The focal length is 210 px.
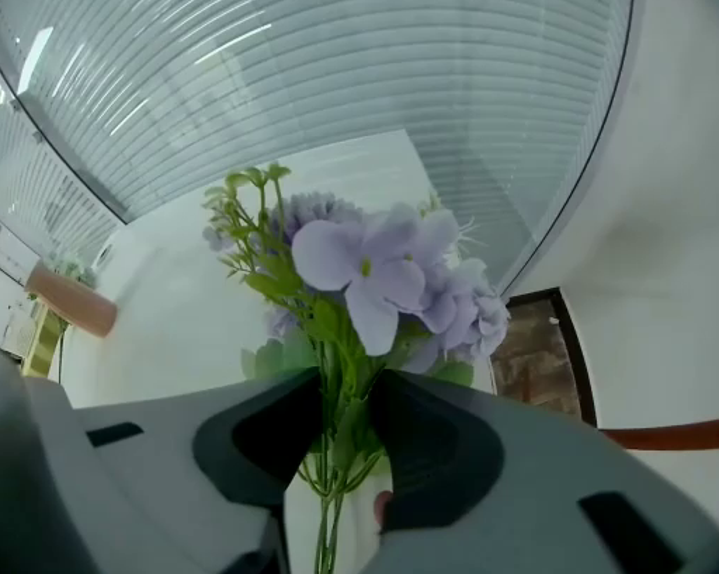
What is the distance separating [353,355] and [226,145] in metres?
0.373

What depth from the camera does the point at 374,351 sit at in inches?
3.16

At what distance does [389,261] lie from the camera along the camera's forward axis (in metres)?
0.082

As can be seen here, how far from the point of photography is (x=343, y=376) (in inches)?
3.63

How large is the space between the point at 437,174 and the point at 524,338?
2.811 feet

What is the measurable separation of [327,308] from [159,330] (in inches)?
9.21

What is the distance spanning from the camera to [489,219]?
0.412 meters

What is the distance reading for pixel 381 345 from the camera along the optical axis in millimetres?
81

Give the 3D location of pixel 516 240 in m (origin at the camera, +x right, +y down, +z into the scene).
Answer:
(0.403, -0.113, 0.467)

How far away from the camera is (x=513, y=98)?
197 millimetres

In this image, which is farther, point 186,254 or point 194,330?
point 186,254

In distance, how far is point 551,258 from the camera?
1.700 ft

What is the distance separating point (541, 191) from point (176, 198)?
0.760 m

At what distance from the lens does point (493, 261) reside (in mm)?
551

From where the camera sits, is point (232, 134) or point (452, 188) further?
point (452, 188)

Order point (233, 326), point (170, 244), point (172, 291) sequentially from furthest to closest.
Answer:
point (170, 244)
point (172, 291)
point (233, 326)

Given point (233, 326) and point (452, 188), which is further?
point (452, 188)

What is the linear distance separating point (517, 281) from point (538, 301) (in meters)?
0.364

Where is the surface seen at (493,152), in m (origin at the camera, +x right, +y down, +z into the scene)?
(0.224, -0.218, 0.277)

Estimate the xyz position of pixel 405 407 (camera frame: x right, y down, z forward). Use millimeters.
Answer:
(17, 44, 72)

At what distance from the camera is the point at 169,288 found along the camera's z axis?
0.199 meters

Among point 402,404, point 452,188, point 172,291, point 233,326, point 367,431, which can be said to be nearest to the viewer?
point 402,404
